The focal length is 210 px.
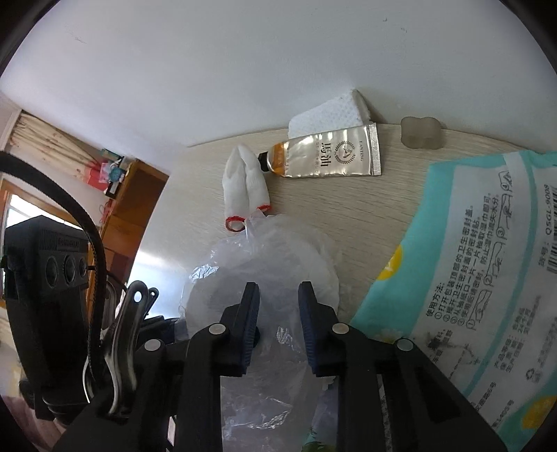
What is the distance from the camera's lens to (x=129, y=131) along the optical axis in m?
0.50

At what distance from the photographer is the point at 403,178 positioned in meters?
0.12

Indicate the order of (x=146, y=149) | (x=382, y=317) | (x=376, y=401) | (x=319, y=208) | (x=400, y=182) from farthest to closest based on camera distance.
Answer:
1. (x=146, y=149)
2. (x=319, y=208)
3. (x=400, y=182)
4. (x=382, y=317)
5. (x=376, y=401)

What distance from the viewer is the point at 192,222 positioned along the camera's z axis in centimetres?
28.6

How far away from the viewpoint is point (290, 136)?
18.5cm

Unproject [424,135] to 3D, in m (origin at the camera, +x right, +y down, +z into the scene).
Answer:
(0.102, -0.068, 0.112)

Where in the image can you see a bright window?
(17, 208)

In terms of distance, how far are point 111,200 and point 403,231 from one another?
2282mm

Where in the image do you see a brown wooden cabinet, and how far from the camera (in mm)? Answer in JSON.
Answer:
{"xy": [132, 208], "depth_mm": 1366}

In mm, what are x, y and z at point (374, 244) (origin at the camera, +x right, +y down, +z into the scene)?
(59, 8, 124)

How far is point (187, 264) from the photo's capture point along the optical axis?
0.26 meters

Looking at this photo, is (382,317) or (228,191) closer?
(382,317)

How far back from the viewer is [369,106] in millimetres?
140

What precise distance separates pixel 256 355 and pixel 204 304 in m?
0.05

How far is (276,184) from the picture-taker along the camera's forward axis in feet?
0.64

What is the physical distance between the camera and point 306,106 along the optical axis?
179 mm

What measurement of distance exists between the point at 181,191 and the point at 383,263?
0.36 meters

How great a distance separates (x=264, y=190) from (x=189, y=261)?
0.15 metres

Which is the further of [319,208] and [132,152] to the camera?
[132,152]
